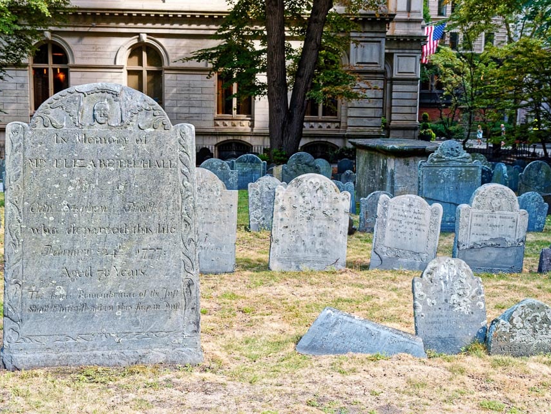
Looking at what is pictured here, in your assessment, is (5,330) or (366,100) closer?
(5,330)

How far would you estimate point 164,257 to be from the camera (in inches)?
222

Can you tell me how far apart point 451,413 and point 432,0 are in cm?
5357

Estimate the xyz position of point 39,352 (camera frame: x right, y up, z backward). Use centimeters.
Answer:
(-195, -120, -554)

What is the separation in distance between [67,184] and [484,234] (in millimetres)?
6243

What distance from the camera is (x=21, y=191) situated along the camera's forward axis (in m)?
5.42

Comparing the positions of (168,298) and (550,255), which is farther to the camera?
(550,255)

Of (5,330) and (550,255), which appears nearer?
(5,330)

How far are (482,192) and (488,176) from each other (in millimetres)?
8895

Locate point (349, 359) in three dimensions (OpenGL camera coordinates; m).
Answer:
(0.63, -1.31, -5.79)

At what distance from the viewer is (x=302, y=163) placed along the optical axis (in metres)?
18.3

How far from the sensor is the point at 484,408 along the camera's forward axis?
4991 millimetres

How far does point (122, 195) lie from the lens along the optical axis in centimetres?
556

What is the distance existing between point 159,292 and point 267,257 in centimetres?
485

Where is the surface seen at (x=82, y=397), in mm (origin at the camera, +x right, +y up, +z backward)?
(-1432, -1410, -4982)

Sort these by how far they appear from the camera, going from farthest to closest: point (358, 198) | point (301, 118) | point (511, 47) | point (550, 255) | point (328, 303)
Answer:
1. point (511, 47)
2. point (301, 118)
3. point (358, 198)
4. point (550, 255)
5. point (328, 303)

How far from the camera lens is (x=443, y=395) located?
5.17 metres

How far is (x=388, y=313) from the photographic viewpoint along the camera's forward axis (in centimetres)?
749

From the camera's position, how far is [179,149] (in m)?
5.62

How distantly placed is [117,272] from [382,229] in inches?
192

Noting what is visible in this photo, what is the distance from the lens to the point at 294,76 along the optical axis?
23032 millimetres

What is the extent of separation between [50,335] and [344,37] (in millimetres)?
20609

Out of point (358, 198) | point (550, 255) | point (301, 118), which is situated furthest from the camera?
point (301, 118)
